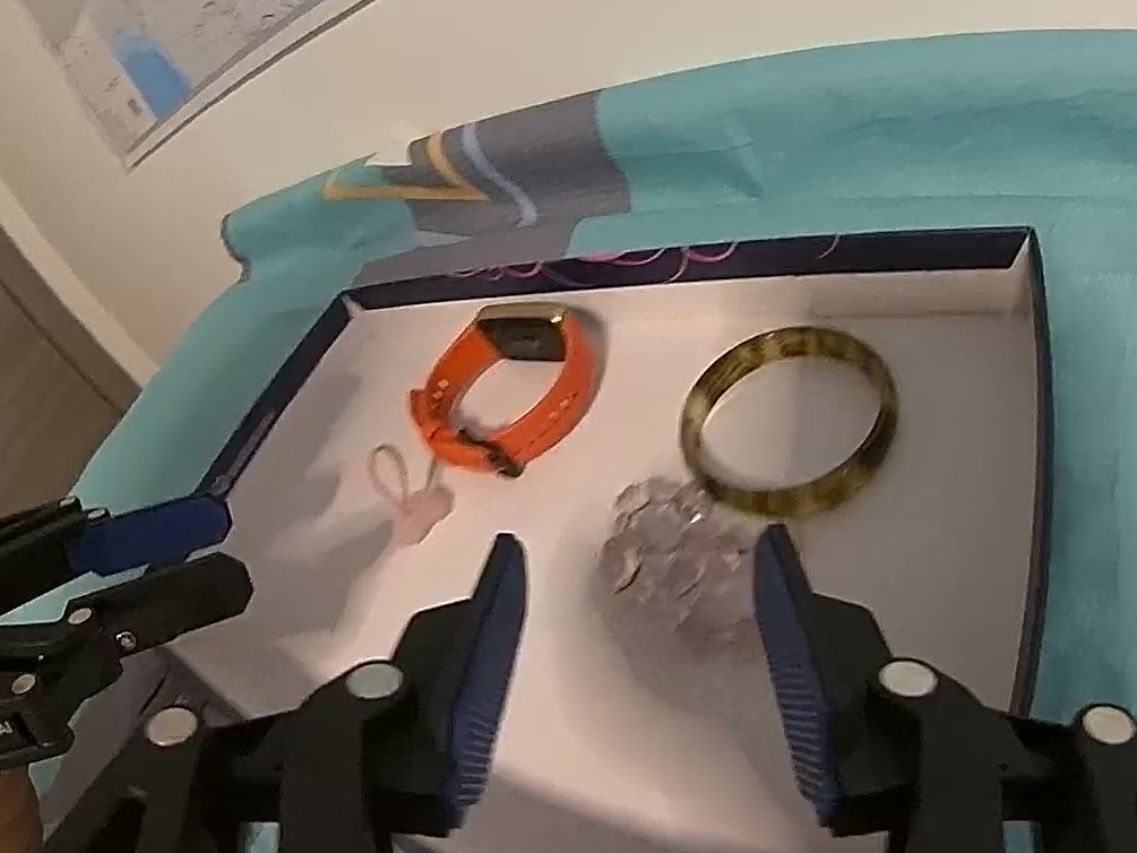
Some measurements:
Let me know whether the orange watch exceeds 1 in in width. -> yep
In this picture, how far from the camera is the orange watch? -> 9.9 in
